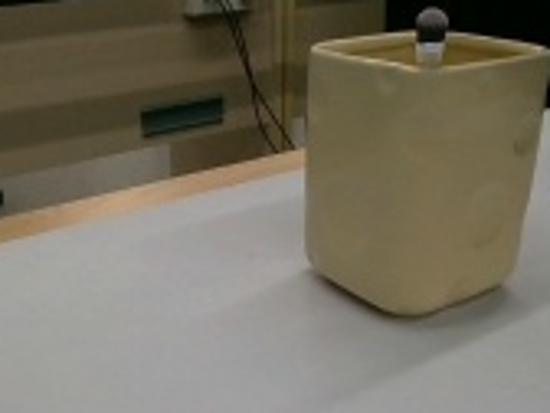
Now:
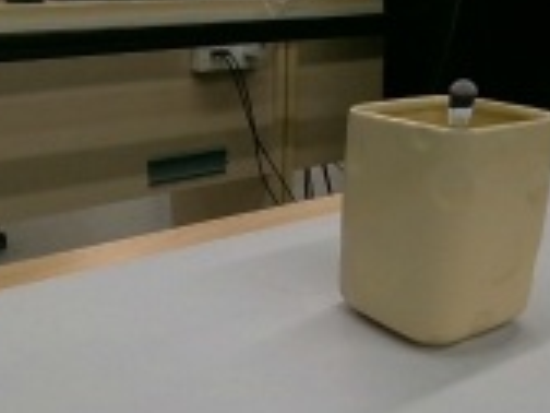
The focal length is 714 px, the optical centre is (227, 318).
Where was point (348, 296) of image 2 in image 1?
[315, 261]
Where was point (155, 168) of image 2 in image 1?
[149, 119]
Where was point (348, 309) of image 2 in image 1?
[316, 276]
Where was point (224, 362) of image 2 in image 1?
[173, 337]
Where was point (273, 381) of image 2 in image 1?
[224, 360]
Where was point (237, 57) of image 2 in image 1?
out of view
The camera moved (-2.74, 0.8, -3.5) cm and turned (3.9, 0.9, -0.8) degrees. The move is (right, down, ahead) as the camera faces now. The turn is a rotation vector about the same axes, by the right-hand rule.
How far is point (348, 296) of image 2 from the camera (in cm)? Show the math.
Same point in image 1: (315, 261)
Lens distortion: small
Without the rotation = (315, 261) rotated by (-3.9, -0.9, 0.8) degrees = (304, 311)
Shift in x = 304 - 348 = -44 px
Pixels from centre = 304 - 227 = 77 px
Depth = (focal length * move right - pixels from centre * move ahead) / shift = (714 * (-2.74) - 77 * (-3.5)) / (-44) = (-1956.36 - (-269.5)) / (-44) = -1686.86 / (-44) = 38.3 cm
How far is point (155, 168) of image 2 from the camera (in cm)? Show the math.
Same point in image 1: (149, 119)
Lens distortion: small
Without the rotation = (149, 119) rotated by (-3.9, -0.9, 0.8) degrees = (141, 169)
Shift in x = 141 - 155 = -14 px
Pixels from centre = 141 - 227 = -86 px
Depth = (focal length * move right - pixels from centre * move ahead) / shift = (714 * (-2.74) - (-86) * (-3.5)) / (-14) = (-1956.36 - 301) / (-14) = -2257.36 / (-14) = 161.2 cm
